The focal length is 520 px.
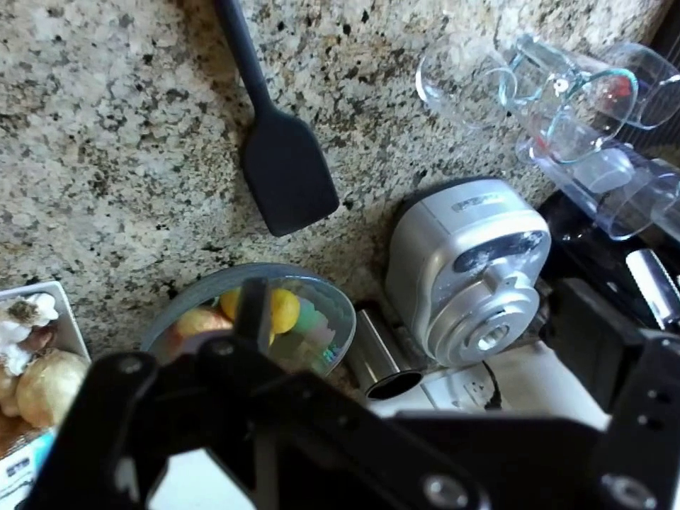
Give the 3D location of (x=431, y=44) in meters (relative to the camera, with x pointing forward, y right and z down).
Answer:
(0.583, 0.101, -0.234)

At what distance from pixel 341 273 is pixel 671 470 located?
71.7 cm

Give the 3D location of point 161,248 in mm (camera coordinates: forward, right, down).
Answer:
(615, -214, -8)

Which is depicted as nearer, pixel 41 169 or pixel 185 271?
pixel 41 169

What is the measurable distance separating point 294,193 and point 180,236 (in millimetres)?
146

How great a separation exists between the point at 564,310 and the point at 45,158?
0.489 metres

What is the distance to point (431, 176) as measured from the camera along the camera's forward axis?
72.9cm

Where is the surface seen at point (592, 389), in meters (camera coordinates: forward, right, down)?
(0.140, 0.066, 0.035)

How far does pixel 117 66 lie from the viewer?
0.458 meters

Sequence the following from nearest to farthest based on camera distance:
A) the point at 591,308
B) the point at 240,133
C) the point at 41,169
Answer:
the point at 591,308 < the point at 41,169 < the point at 240,133

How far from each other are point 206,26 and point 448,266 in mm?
394

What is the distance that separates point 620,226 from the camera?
0.672 metres

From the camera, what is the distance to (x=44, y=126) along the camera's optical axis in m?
0.464

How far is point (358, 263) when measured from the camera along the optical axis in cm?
79.1

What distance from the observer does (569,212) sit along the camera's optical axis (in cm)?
88.8

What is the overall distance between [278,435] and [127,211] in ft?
1.726

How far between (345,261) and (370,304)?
131mm

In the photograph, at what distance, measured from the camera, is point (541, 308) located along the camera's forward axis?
966 millimetres

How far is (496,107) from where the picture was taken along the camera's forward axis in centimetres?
69.2

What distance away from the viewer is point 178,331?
635 millimetres

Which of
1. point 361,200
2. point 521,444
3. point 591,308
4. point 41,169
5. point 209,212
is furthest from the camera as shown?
point 361,200

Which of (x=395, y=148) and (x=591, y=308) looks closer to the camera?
(x=591, y=308)

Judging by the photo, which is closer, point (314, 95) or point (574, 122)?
point (314, 95)
